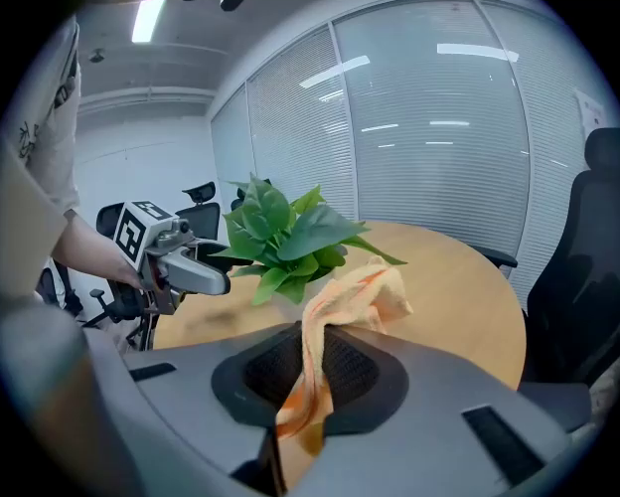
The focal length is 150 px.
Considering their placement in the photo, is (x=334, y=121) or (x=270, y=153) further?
(x=270, y=153)

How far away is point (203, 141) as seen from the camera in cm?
190.9

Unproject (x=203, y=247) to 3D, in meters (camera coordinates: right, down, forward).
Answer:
(-0.178, -0.002, 0.221)

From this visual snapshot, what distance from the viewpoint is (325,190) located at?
111.5 centimetres

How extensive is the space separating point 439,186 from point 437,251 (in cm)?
56.6

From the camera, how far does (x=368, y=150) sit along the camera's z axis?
2.699 ft

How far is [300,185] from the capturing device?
124.1cm

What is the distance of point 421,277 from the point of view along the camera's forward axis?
29.1cm

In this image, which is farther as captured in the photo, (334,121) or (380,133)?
(334,121)

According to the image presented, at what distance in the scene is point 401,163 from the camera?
2.419 feet

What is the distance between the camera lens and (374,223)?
0.782m

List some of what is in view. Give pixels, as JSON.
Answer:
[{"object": "orange-and-cream cloth", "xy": [349, 301]}]

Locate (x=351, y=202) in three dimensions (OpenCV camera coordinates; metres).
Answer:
(0.293, -0.329, 1.021)

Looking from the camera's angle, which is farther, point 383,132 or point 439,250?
point 383,132

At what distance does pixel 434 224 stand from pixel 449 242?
1.346ft

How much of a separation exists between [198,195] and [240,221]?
5.028 ft

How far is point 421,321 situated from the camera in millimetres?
192

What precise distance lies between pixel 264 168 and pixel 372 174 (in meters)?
1.112
